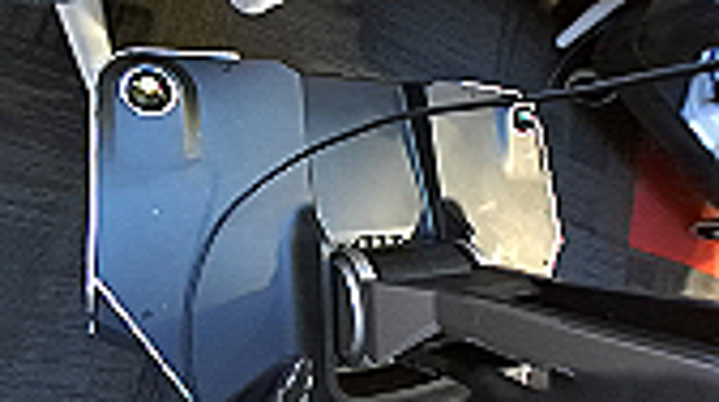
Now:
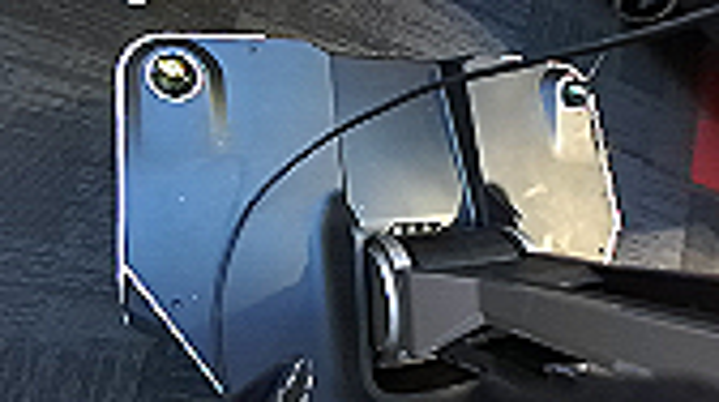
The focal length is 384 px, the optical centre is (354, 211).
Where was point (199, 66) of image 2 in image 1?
[173, 83]
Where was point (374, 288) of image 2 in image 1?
[340, 299]
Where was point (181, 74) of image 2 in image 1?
[156, 91]
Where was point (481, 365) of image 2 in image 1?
[438, 369]
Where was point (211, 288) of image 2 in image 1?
[181, 301]
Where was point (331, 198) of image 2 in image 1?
[301, 214]
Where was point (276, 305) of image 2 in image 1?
[245, 315]
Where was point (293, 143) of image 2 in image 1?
[265, 159]
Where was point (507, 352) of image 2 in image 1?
[459, 357]
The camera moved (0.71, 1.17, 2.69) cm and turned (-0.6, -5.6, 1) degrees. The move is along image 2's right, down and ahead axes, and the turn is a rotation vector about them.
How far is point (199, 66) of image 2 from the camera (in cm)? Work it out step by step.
Same point in image 1: (173, 83)
Lens distortion: small
Corrected for the turn = (173, 83) rotated by (0.6, 5.6, -1) degrees = (214, 86)
Disparity in y = 86 - 66 = 20 px
Pixels from centre = 86 - 211 = -125 px
Depth = (focal length * move down - pixels from centre * move ahead) / disparity = (384 * 1.17 - (-125) * 2.69) / 20 = (449.28 - (-336.25)) / 20 = 785.53 / 20 = 39.3 cm
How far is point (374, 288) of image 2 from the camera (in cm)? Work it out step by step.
Same point in image 1: (340, 299)
Lens distortion: small
Corrected for the turn = (340, 299) rotated by (0.6, 5.6, -1) degrees = (379, 295)
Disparity in y = 295 - 288 = 7 px, too small to triangulate
Depth by eye: about 37.4 cm
